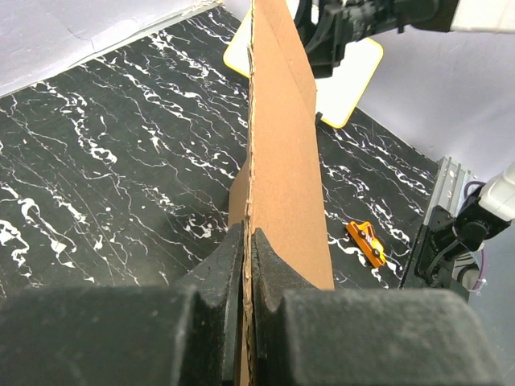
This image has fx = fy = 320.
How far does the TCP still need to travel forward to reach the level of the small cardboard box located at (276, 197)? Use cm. That'd be 4.1 cm.
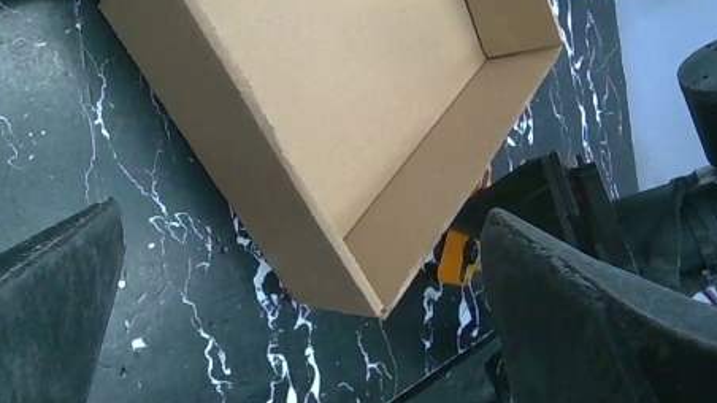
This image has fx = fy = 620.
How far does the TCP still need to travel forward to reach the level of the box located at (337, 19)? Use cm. That'd be 21.1 cm.
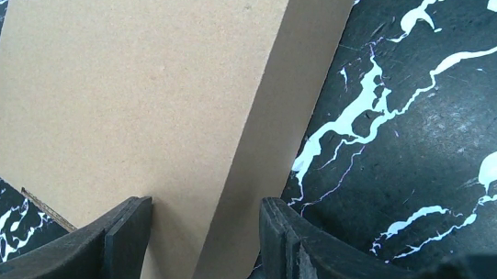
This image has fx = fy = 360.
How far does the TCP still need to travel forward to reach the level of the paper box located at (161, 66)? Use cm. That'd be 4.2 cm.
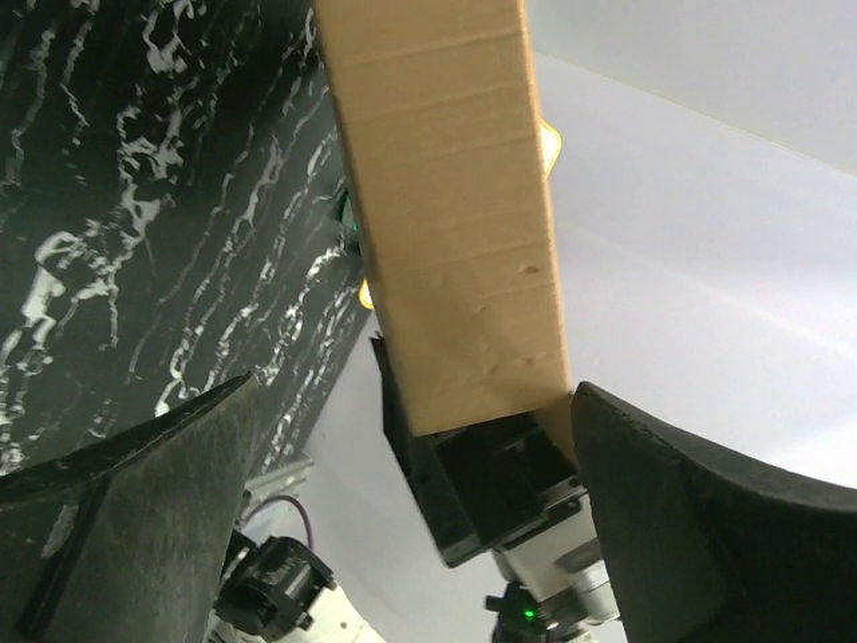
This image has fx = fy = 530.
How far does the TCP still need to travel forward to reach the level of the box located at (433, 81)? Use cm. That'd be 7.6 cm.
